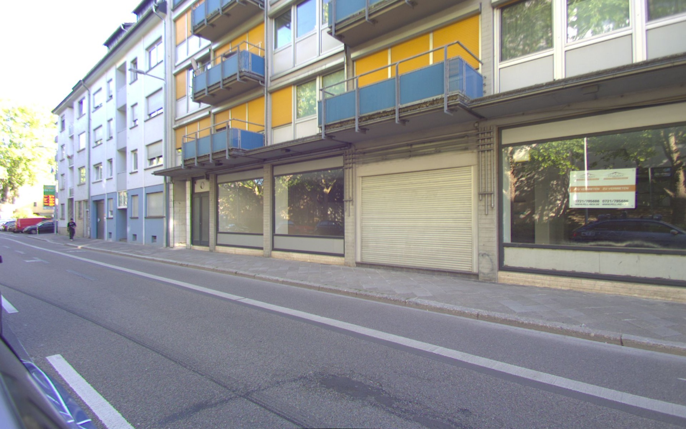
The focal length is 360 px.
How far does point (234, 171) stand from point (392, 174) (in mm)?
7768

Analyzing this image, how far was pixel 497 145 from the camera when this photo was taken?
25.7ft

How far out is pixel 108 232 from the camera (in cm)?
2565

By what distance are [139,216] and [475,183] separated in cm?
2031

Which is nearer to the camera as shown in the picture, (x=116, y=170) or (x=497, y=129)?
(x=497, y=129)

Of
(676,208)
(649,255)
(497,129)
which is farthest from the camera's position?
(676,208)

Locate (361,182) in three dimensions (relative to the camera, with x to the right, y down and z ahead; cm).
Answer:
(70, -88, 1040)

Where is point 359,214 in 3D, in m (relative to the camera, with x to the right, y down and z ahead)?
(0.64, 0.04, 10.43)

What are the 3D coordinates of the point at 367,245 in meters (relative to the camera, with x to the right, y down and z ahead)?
(0.86, 0.89, 10.20)

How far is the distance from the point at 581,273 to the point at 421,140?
4449 millimetres

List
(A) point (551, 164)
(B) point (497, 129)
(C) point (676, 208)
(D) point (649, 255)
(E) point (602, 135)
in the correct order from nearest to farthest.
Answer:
1. (D) point (649, 255)
2. (E) point (602, 135)
3. (B) point (497, 129)
4. (A) point (551, 164)
5. (C) point (676, 208)

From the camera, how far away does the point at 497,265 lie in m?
7.80

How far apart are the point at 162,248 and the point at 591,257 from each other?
60.2ft

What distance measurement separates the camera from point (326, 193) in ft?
69.5

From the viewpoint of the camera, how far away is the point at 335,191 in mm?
21802

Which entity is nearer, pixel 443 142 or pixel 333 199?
pixel 443 142

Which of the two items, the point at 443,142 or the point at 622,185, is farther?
the point at 443,142

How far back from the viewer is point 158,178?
19.6 meters

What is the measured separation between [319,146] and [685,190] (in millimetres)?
16852

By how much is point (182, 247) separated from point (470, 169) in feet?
49.6

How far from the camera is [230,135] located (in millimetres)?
12278

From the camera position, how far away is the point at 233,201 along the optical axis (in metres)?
16.5

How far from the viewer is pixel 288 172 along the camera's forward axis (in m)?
12.6
